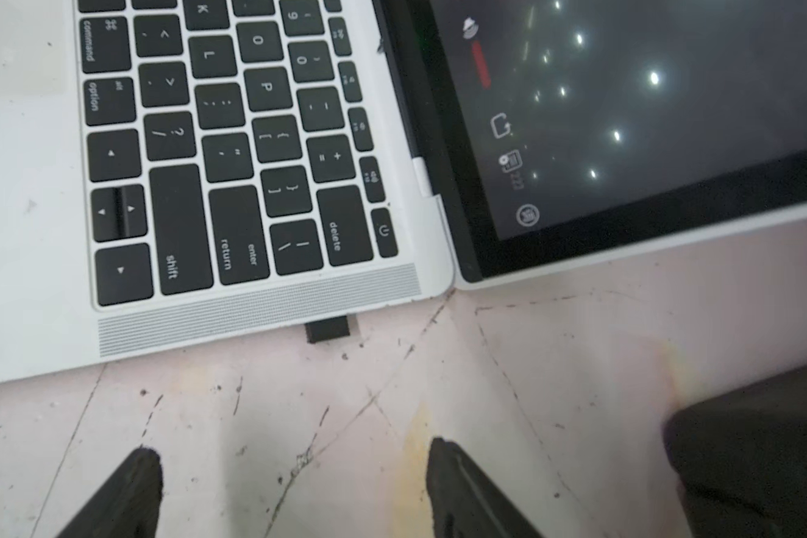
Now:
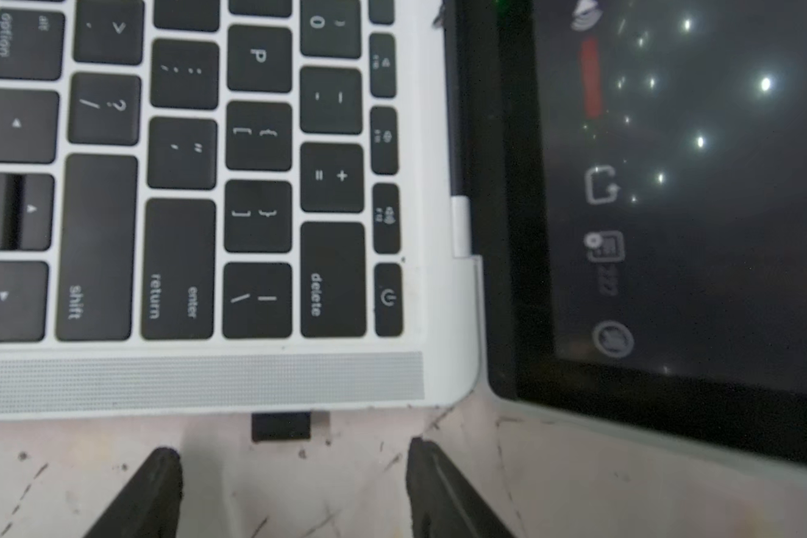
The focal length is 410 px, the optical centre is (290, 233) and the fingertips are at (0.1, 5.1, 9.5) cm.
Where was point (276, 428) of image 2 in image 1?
[324, 332]
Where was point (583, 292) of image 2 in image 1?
[505, 193]
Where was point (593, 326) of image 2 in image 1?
[515, 211]
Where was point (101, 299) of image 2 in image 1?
[189, 262]
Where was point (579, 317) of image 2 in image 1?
[506, 209]
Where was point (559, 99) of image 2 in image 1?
[464, 80]
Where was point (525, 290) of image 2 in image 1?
[471, 205]
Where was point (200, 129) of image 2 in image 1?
[236, 139]
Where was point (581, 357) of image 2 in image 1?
[512, 234]
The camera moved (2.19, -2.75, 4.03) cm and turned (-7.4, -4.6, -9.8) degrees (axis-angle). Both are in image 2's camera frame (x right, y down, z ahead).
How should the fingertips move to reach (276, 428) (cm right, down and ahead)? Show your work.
In image 1: (324, 332)
Lens distortion: small
Corrected for the turn = (324, 332) rotated by (7.4, 4.6, 9.8) degrees = (343, 285)
Shift in y = 285 - 428 = -143 px
Pixels from centre = 285 - 233 = 52 px
Depth = (focal length * move down - pixels from centre * move ahead) / shift = (410 * (-2.75) - 52 * 4.03) / (-143) = (-1127.5 - 209.56) / (-143) = -1337.06 / (-143) = 9.4 cm
Right of the camera ~ -0.3 cm
Down from the camera ~ 4.2 cm
From the fingertips = (right, down, depth) - fingertips = (-0.3, 4.2, 9.4) - (0.1, 5.1, 9.5) = (-0.4, -0.9, -0.1) cm
Between the fingers? yes
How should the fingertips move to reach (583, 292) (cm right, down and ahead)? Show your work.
In image 1: (505, 193)
Lens distortion: small, but non-square pixels can throw off triangulation
Estimated depth ~ 8.6 cm
Right of the camera = (x - centre x) * depth / focal length = (583 - 290) * 8.6 / 410 = 6.1 cm
Down from the camera = (y - centre y) * depth / focal length = (292 - 233) * 8.6 / 410 = 1.2 cm
From the fingertips = (right, down, depth) - fingertips = (6.1, 1.2, 8.6) - (0.1, 5.1, 9.5) = (6.0, -3.9, -0.9) cm
Between the fingers? no
